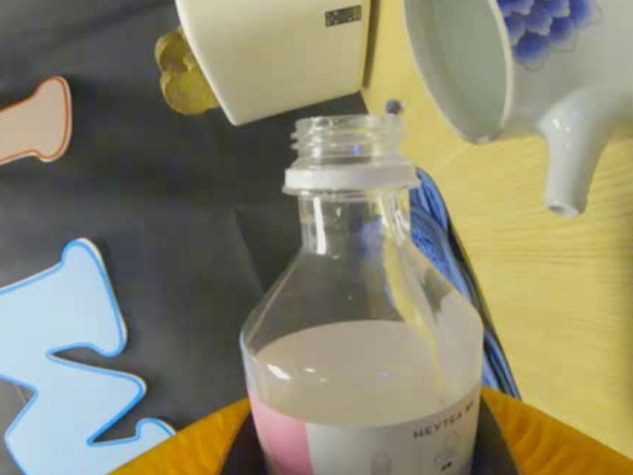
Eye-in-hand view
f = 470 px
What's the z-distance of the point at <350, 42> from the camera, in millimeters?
399 millimetres

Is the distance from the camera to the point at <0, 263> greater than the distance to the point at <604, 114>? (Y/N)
Y

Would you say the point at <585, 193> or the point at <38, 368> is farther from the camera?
the point at <38, 368>

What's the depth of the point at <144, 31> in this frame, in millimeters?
565 millimetres

